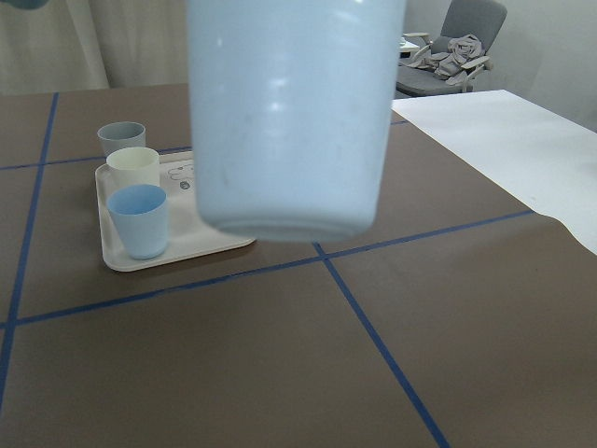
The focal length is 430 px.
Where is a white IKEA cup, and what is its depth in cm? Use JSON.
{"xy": [133, 165], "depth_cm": 68.5}
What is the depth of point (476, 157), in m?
1.134
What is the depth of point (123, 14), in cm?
155.4
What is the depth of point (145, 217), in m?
0.546
